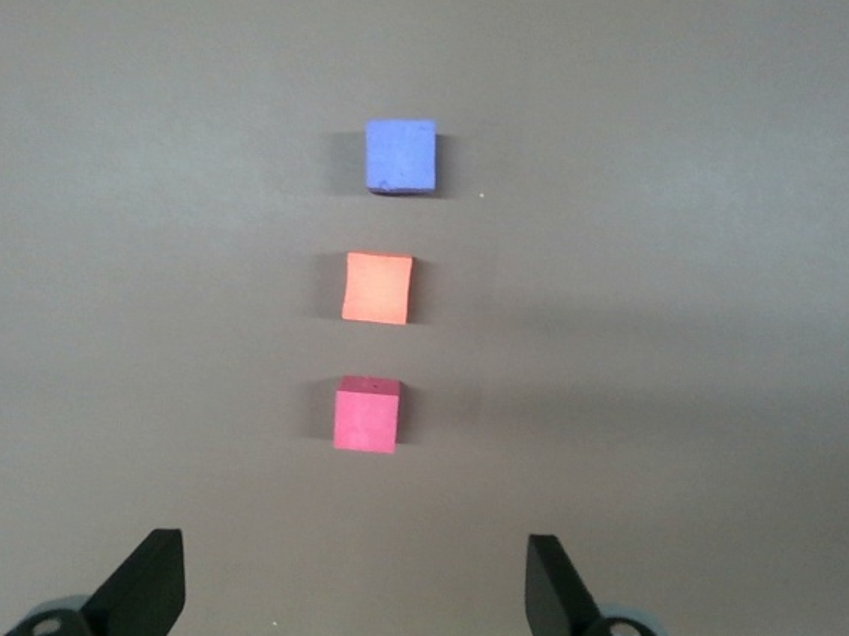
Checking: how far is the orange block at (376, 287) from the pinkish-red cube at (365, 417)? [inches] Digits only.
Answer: 4.9
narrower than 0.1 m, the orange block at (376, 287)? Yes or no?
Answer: yes
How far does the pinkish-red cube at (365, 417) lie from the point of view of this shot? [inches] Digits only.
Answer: 22.2
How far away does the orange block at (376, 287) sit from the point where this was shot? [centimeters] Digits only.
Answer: 54.1
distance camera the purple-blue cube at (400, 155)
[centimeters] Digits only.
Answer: 51.6
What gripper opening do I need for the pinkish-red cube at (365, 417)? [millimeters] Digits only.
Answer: 62
